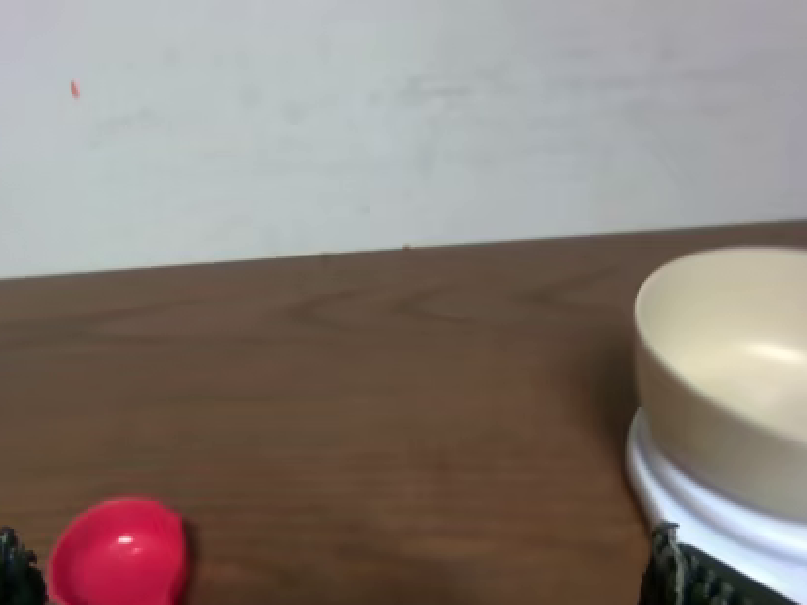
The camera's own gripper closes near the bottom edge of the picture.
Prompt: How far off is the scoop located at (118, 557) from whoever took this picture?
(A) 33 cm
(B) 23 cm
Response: A

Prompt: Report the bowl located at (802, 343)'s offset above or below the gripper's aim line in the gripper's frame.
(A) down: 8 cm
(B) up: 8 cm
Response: A

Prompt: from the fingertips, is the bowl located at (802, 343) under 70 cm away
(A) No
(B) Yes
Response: B

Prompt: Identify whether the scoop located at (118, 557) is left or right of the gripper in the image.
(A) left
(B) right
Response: A

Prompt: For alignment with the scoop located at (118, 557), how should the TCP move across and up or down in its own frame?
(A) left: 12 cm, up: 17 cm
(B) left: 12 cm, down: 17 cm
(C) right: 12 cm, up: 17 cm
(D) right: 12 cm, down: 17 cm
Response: B

